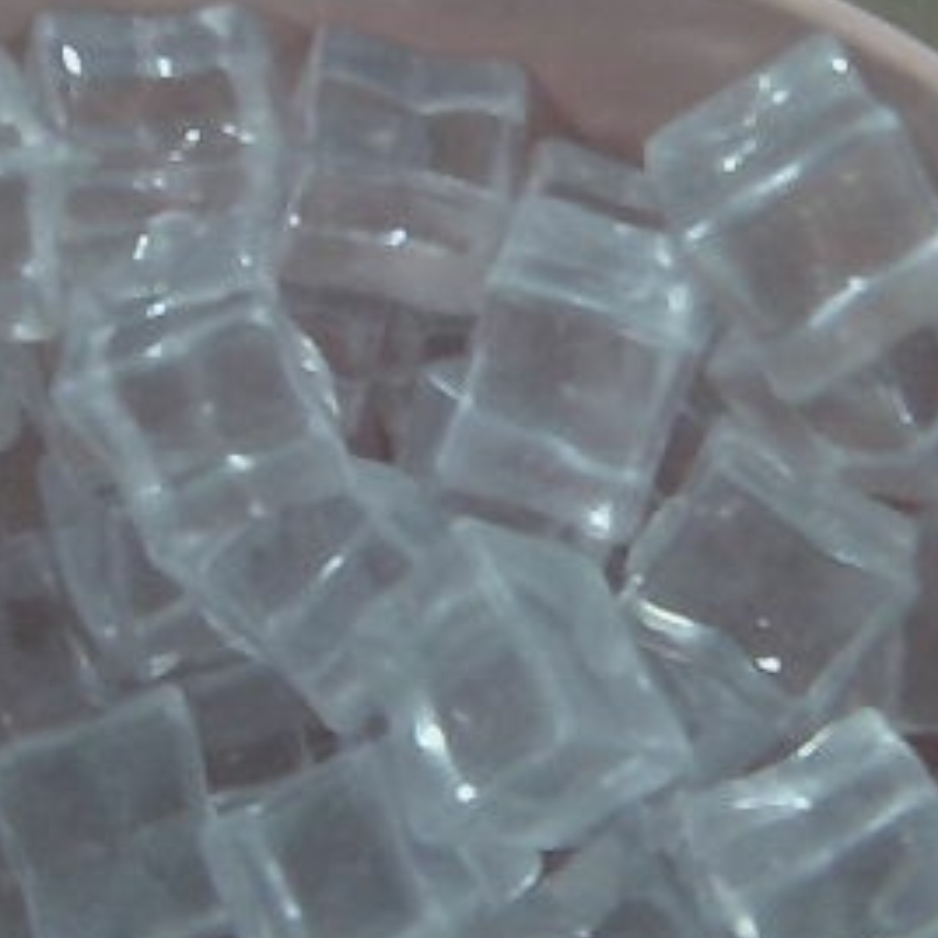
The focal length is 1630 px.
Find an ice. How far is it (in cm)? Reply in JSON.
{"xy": [827, 246], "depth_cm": 18.2}
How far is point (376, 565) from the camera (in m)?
0.174
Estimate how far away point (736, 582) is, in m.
0.183
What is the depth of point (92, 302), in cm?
17.4
